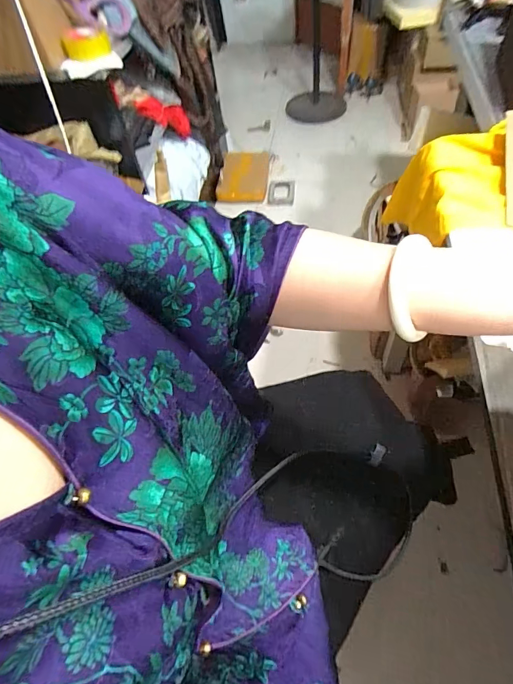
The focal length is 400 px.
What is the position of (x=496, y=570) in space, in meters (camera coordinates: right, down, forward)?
(0.593, 0.560, 1.008)

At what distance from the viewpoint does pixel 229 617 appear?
0.351 metres

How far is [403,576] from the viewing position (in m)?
1.093

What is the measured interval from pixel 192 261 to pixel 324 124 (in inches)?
95.94

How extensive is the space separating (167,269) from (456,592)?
3.817 feet

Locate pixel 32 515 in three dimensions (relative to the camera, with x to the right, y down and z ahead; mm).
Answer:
(-107, 82, 196)

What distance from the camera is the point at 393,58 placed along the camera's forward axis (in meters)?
2.213

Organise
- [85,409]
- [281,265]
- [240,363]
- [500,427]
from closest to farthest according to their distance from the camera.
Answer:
[85,409] → [281,265] → [240,363] → [500,427]

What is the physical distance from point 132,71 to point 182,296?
44.03 inches

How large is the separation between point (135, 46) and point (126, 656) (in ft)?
4.171

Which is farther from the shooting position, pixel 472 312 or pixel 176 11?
pixel 176 11

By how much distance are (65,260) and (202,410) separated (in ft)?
0.589

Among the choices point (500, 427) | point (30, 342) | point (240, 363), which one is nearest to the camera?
point (30, 342)

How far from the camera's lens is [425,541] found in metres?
1.105

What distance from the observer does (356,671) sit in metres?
1.022

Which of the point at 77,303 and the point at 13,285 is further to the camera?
the point at 77,303

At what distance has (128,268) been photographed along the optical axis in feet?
0.889

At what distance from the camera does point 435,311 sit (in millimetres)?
285

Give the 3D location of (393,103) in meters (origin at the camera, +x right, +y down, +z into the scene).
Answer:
(0.860, -1.509, 2.388)

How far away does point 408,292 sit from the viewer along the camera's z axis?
0.291 metres

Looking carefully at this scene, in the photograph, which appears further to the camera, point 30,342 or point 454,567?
point 454,567

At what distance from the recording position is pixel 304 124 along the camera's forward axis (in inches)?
94.39

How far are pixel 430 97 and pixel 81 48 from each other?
6.781ft
